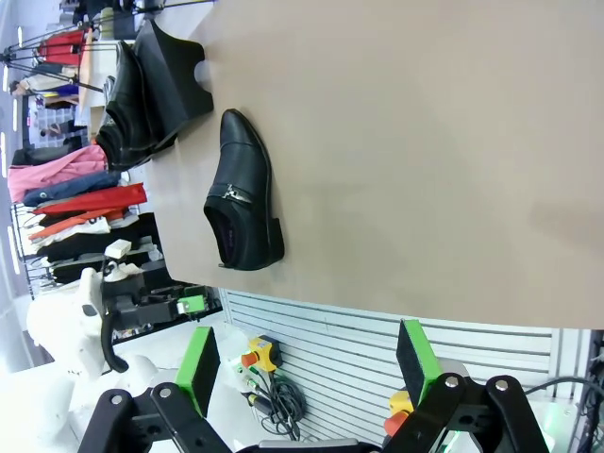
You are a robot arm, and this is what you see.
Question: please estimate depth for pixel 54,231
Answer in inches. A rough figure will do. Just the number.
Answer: 64

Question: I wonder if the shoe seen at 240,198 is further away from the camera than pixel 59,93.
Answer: Nope

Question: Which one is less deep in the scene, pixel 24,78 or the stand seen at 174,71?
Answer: stand seen at 174,71

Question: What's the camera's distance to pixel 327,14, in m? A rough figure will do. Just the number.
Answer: 0.39

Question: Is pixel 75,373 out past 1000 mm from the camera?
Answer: Nope

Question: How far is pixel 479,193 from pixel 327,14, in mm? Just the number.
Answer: 298

